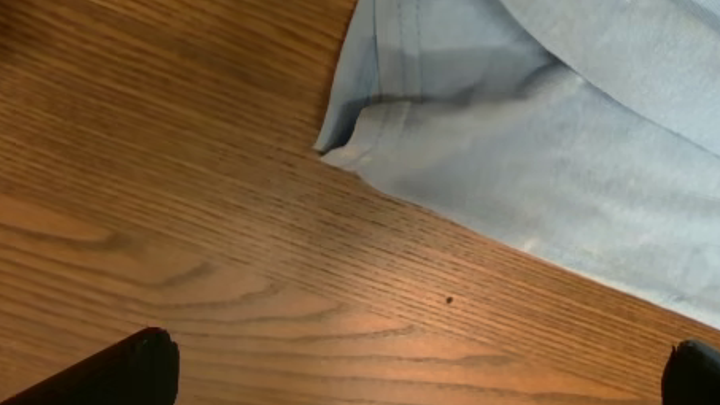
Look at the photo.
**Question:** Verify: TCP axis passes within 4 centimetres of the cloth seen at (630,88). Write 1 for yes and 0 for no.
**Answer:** 0

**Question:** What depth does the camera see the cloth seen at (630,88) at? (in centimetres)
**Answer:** 18.6

